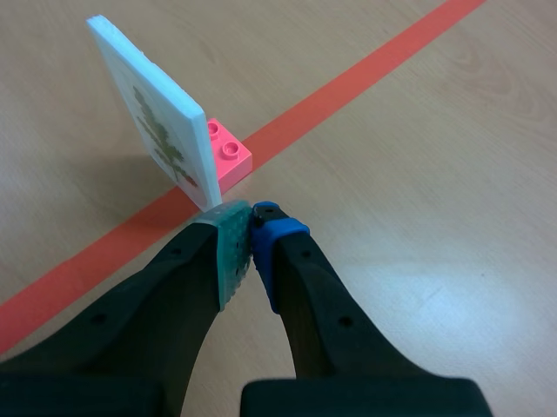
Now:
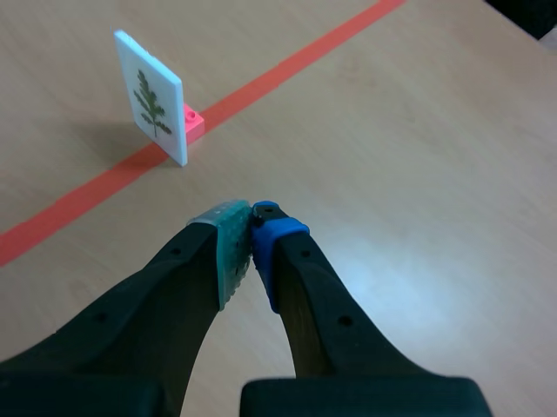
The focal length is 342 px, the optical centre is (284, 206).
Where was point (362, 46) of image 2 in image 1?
[482, 28]
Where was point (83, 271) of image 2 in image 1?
hidden
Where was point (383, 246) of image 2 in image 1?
[541, 365]
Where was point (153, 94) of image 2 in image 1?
[162, 127]
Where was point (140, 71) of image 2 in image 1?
[136, 90]
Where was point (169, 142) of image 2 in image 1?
[195, 193]
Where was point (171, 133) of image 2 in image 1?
[195, 185]
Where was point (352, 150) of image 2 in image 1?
[477, 194]
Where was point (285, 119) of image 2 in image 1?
[372, 145]
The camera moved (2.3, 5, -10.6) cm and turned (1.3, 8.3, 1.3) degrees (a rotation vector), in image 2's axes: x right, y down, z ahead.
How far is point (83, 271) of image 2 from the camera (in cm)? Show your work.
In image 1: hidden, so can't triangulate
Depth by eye ≈ 23.8 cm
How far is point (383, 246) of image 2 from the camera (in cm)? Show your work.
In image 1: (541, 365)
Lens distortion: small
With the camera's turn undone = (541, 365) rotated by (-1.3, -8.3, -1.3) degrees = (476, 355)
Parallax in y = 355 - 246 = 109 px
Pixels from centre = 355 - 206 = 149 px
Depth = (focal length × move down - pixels from centre × move ahead) / parallax = (342 × 5 - 149 × (-10.6)) / 109 = (1710 - (-1579.4)) / 109 = 3289.4 / 109 = 30.2 cm
